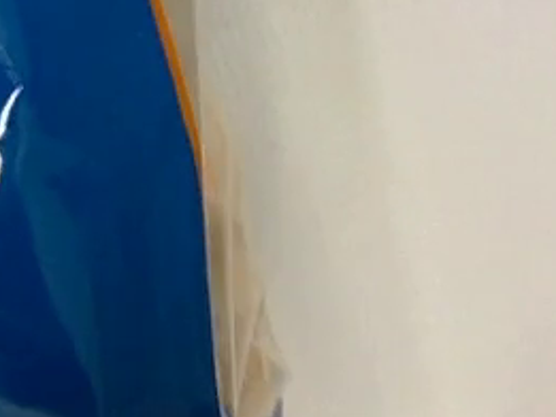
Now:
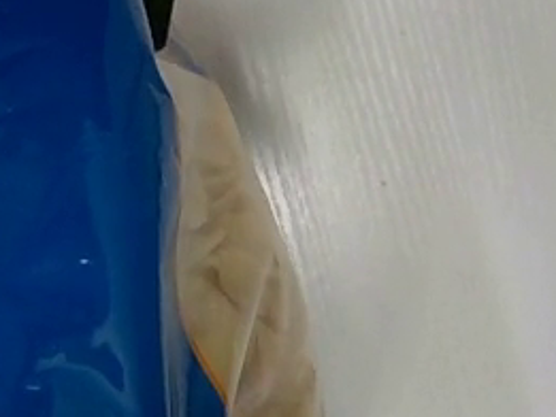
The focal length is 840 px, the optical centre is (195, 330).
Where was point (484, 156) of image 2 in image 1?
[380, 107]
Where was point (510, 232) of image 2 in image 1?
[412, 189]
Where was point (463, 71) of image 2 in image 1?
[351, 11]
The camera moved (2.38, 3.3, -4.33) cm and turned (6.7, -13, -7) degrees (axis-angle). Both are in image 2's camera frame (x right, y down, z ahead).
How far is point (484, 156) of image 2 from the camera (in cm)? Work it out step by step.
Same point in image 1: (380, 107)
Lens distortion: small
With the camera's turn undone = (380, 107) rotated by (-6.7, 13, 7) degrees = (609, 233)
Disparity in x = 609 − 484 = 125 px
Pixels from centre = 609 − 195 = 414 px
Depth = (focal length × move right − pixels from centre × move ahead) / disparity = (840 × 2.38 − 414 × (-4.33)) / 125 = (1999.2 − (-1792.62)) / 125 = 3791.82 / 125 = 30.3 cm
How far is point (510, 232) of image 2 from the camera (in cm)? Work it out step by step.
Same point in image 1: (412, 189)
Lens distortion: small
With the camera's turn undone = (412, 189) rotated by (-6.7, 13, 7) degrees = (639, 322)
Disparity in x = 639 − 510 = 129 px
Pixels from centre = 639 − 195 = 444 px
Depth = (focal length × move right − pixels from centre × move ahead) / disparity = (840 × 2.38 − 444 × (-4.33)) / 129 = (1999.2 − (-1922.52)) / 129 = 3921.72 / 129 = 30.4 cm
